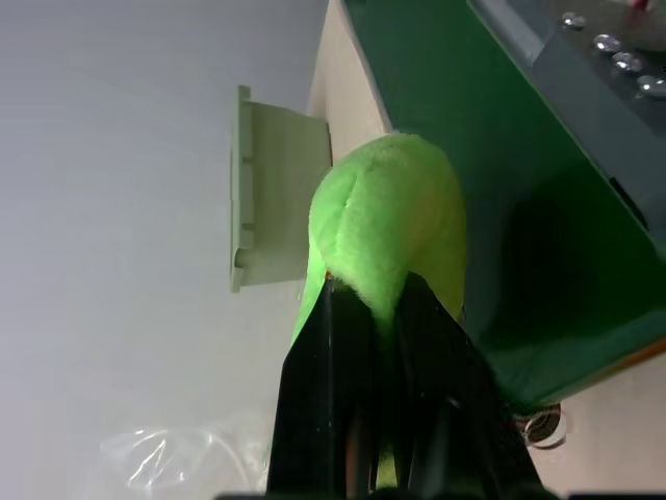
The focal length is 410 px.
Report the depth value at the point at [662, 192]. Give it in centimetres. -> About 9.8 centimetres from the camera.
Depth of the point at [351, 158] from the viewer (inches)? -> 3.5 inches.
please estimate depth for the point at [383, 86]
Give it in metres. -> Around 0.277 metres.
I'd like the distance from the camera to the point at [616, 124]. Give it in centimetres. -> 11.3 centimetres.
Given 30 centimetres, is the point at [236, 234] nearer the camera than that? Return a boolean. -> False
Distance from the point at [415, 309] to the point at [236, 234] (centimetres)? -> Best guess: 45.2 centimetres.
